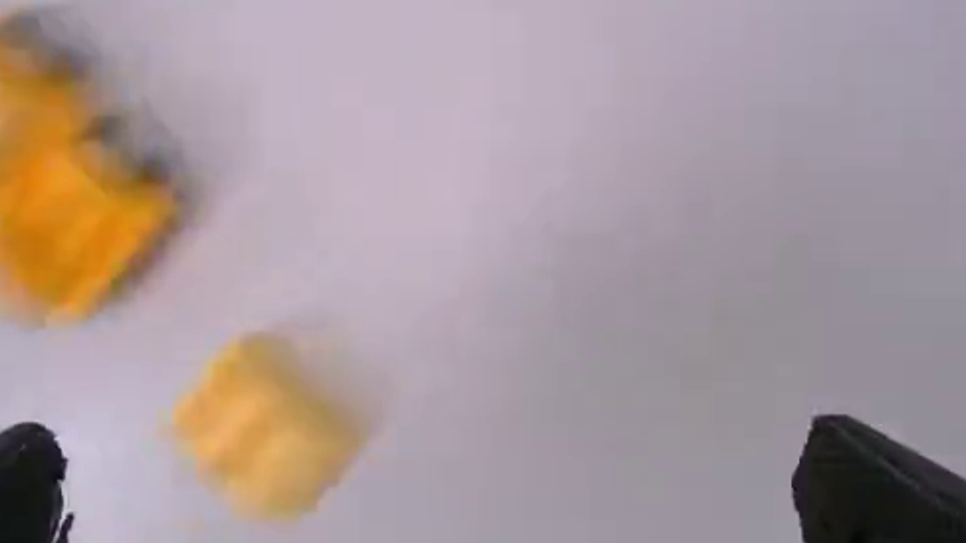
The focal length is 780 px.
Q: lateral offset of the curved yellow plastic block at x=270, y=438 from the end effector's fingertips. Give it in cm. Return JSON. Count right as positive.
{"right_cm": -4.6}

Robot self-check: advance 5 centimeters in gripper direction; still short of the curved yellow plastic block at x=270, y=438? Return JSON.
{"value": true}

